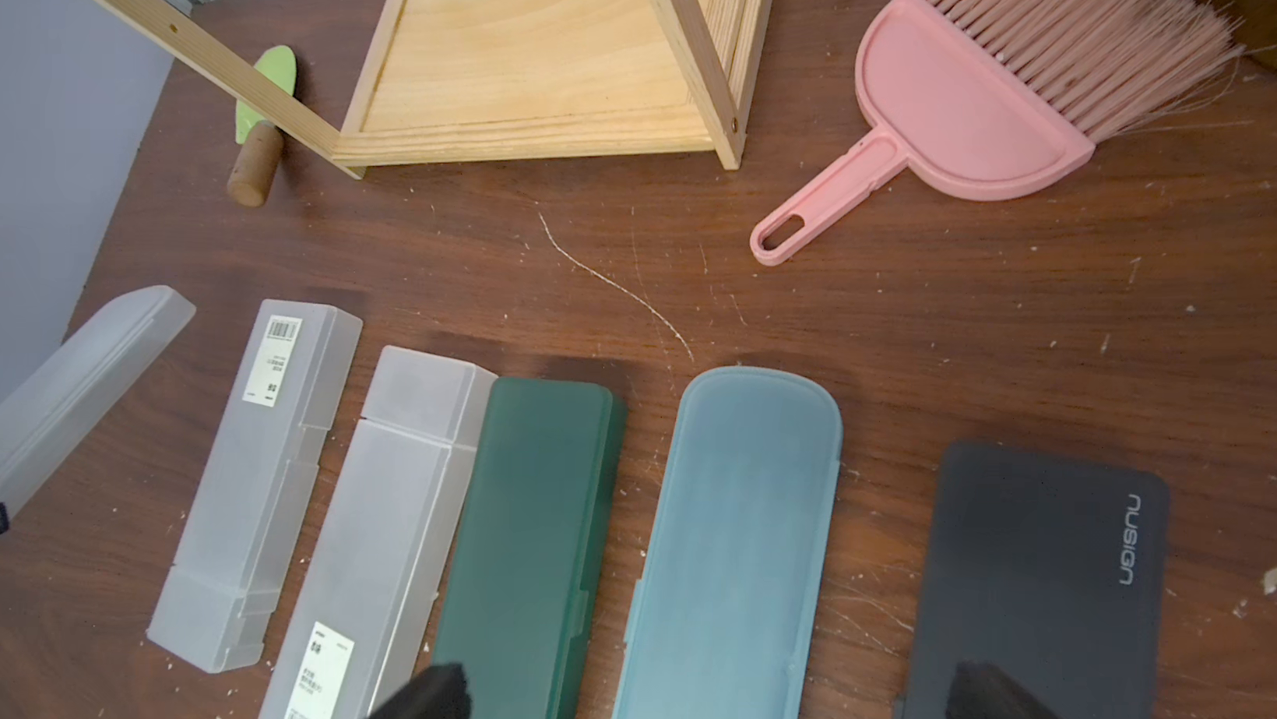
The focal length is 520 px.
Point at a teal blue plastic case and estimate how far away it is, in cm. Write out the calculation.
Location: (728, 589)
Opposite edges: (631, 608), (809, 639)
Size in pixels = √((809 - 631)² + (639 - 608)²) = 181 px
True size ≈ 7.7 cm
Distance from the camera = focal length × true size / size in pixels = 520 × 7.7 / 181 = 22.1 cm
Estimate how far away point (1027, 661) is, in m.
0.17
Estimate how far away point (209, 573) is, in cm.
32.8
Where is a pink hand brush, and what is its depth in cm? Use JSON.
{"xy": [1045, 47], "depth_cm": 23.8}
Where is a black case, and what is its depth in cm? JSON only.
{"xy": [1039, 599], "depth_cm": 17.8}
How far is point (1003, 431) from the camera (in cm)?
21.4
